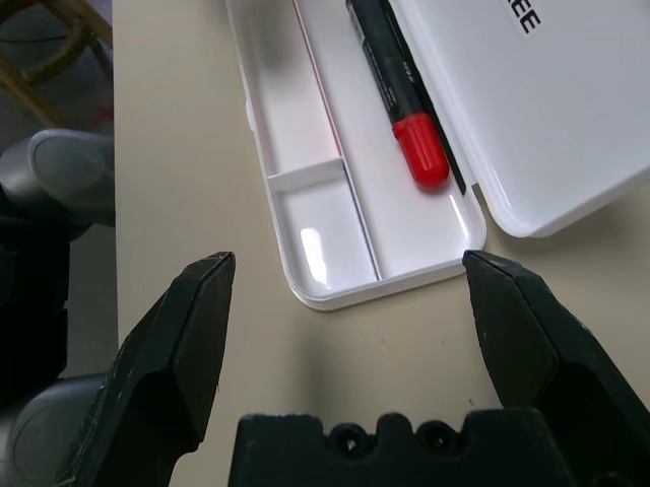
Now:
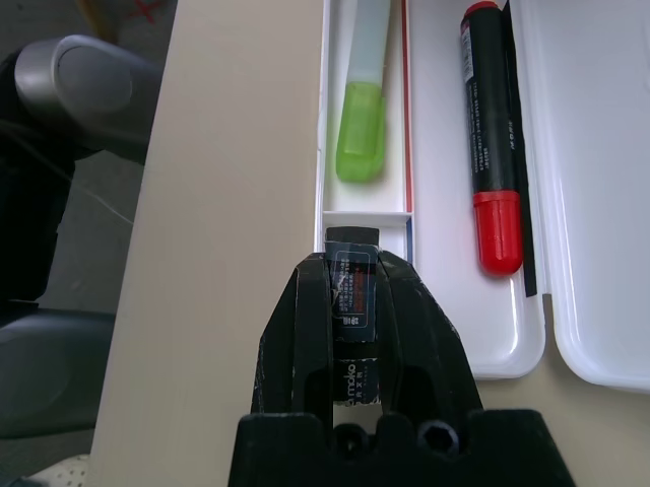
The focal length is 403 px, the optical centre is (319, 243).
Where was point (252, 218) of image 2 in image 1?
[213, 207]
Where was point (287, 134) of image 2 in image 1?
[227, 133]
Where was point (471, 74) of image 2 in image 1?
[363, 37]
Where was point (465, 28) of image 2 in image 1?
[349, 6]
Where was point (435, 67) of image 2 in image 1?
[334, 43]
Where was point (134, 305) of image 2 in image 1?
[130, 308]
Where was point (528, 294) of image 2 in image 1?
[463, 192]
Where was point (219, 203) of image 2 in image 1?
[183, 203]
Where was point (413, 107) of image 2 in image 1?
[325, 79]
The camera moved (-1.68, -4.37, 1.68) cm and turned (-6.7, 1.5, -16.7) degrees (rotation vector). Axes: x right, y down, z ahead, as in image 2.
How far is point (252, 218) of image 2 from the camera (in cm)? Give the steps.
Same point in image 1: (213, 207)
Lens distortion: small
Corrected for the turn = (213, 207) rotated by (6.7, -1.5, 16.7) degrees = (222, 127)
Shift in y = 127 - 218 = -91 px
Pixels from centre = 127 - 243 = -116 px
Depth = (focal length * move down - pixels from centre * move ahead) / shift = (403 * (-4.37) - (-116) * 1.68) / (-91) = (-1761.11 - (-194.88)) / (-91) = -1566.23 / (-91) = 17.2 cm
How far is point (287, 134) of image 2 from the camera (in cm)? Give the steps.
Same point in image 1: (227, 133)
Lens distortion: small
Corrected for the turn = (227, 133) rotated by (6.7, -1.5, 16.7) degrees = (256, 55)
Shift in y = 55 - 134 = -79 px
Pixels from centre = 55 - 243 = -188 px
Depth = (focal length * move down - pixels from centre * move ahead) / shift = (403 * (-4.37) - (-188) * 1.68) / (-79) = (-1761.11 - (-315.84)) / (-79) = -1445.27 / (-79) = 18.3 cm
